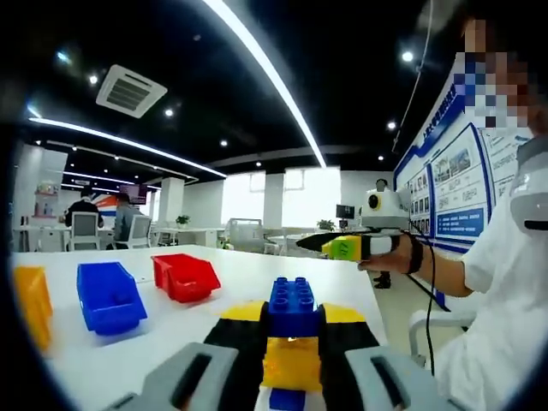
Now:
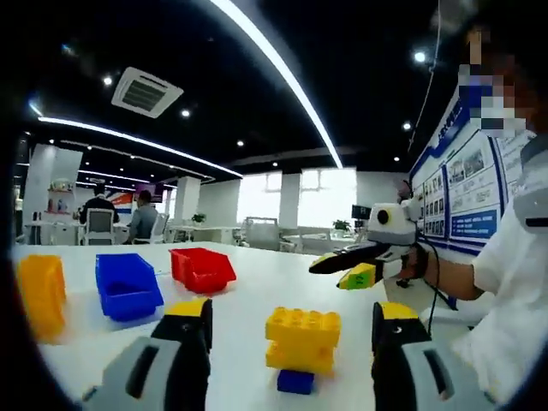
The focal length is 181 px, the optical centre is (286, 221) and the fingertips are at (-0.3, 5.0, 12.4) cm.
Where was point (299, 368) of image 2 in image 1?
[290, 386]
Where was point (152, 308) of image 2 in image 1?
[136, 322]
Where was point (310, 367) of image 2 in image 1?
[300, 384]
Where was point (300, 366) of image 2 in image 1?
[290, 383]
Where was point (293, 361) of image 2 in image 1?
[283, 377]
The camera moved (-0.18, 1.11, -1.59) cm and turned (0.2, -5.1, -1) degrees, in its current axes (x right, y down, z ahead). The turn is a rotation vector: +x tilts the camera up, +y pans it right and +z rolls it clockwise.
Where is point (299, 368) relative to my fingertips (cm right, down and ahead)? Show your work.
Same point in image 1: (290, 386)
Lens distortion: too large to triangulate
Depth ≈ 13.4 cm
Right of the camera ≈ 1.3 cm
Down from the camera ≈ 14.5 cm
Offset = (right, down, depth) − fingertips = (1.3, 14.5, 13.4) − (-0.3, 5.0, 12.4) = (1.6, 9.5, 1.0) cm
Would the fingertips close on that exact spot? no
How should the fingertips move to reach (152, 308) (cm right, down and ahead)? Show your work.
Same point in image 1: (136, 322)
Lens distortion: too large to triangulate
Depth ≈ 20.8 cm
Right of the camera ≈ -21.7 cm
Down from the camera ≈ 14.2 cm
Offset = (right, down, depth) − fingertips = (-21.7, 14.2, 20.8) − (-0.3, 5.0, 12.4) = (-21.4, 9.2, 8.4) cm
Would the fingertips close on that exact spot? no
